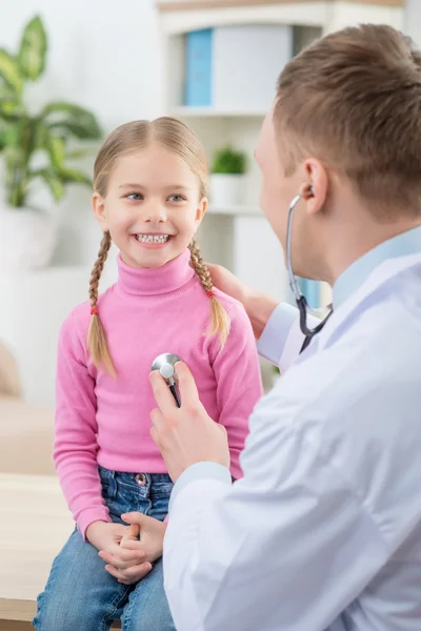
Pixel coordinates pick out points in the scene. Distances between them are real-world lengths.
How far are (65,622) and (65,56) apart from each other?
3.58 m

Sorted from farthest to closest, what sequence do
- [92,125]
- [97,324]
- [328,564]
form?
[92,125], [97,324], [328,564]

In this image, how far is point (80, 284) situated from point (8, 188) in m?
0.54

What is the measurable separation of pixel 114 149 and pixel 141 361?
32 cm

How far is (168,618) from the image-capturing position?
4.25 feet

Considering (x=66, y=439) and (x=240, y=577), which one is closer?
(x=240, y=577)

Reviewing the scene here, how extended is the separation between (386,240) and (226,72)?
2.85 meters

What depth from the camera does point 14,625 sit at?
4.91ft

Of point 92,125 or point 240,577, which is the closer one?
point 240,577

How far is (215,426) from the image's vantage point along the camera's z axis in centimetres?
120

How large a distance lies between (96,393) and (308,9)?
2456 millimetres

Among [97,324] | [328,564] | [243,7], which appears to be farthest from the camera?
[243,7]

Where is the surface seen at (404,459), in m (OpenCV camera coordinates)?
(0.18, 0.14, 0.93)

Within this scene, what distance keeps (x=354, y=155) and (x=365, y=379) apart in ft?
0.76

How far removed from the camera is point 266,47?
3.73 metres

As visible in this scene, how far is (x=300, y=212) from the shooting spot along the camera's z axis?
1.05 m

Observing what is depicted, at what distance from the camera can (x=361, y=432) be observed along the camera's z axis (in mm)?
918

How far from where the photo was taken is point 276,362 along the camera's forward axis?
1.67 m

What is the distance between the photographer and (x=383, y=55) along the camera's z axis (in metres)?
1.00

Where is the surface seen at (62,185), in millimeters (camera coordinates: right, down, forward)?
(-652, -573, 4312)

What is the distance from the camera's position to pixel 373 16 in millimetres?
3623

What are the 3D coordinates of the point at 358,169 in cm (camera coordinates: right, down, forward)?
(15, -15, 99)

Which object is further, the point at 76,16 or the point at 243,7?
the point at 76,16
